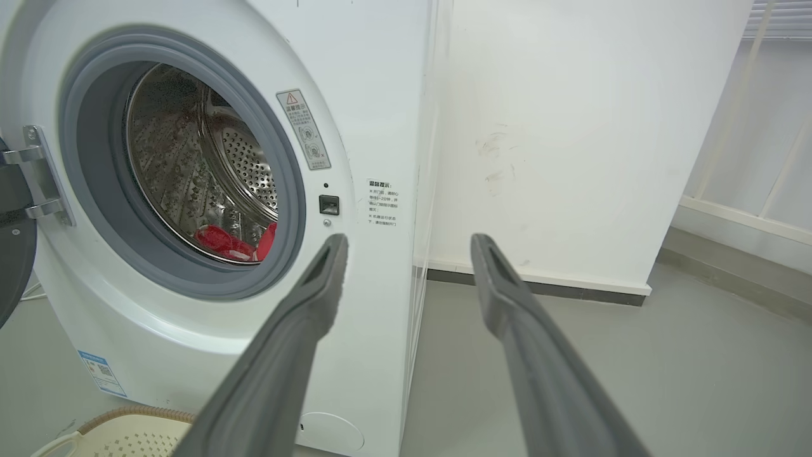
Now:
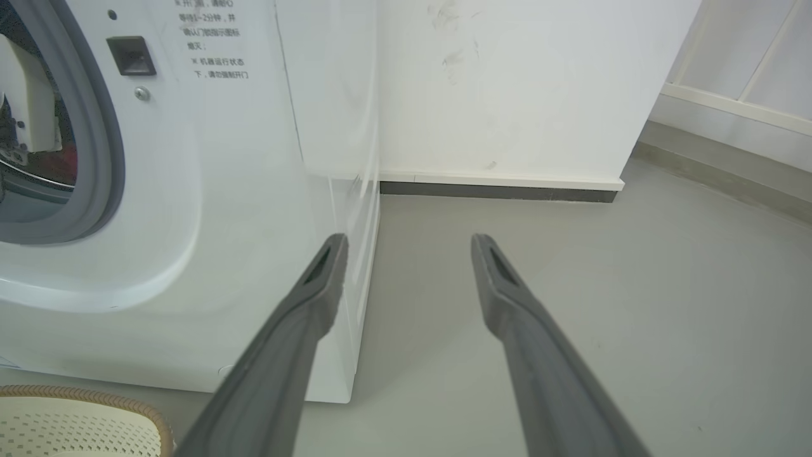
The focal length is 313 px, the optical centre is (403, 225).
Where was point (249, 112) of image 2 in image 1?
[390, 241]
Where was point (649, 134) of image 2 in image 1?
[678, 243]
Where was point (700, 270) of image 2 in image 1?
[728, 378]
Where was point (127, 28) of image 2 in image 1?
[332, 192]
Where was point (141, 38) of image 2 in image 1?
[337, 197]
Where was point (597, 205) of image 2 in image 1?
[626, 307]
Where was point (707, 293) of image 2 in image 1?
[736, 401]
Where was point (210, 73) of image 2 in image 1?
[376, 222]
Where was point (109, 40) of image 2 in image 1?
[320, 196]
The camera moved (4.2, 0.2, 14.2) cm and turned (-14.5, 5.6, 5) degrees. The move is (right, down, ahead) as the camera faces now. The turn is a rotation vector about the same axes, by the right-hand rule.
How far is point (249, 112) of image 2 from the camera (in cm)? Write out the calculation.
Same point in image 1: (390, 241)
Lens distortion: small
Corrected for the turn = (390, 241) rotated by (14.5, -5.6, -5) degrees = (356, 163)
Shift in x = 356 - 249 = 107 px
Pixels from centre = 356 - 403 = -47 px
Depth = (focal length * move right - pixels from centre * move ahead) / shift = (313 * 4.2 - (-47) * 14.2) / 107 = (1314.6 - (-667.4)) / 107 = 1982 / 107 = 18.5 cm
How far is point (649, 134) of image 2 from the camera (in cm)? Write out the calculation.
Same point in image 1: (678, 243)
Lens distortion: too large to triangulate
Depth by eye: about 116.4 cm
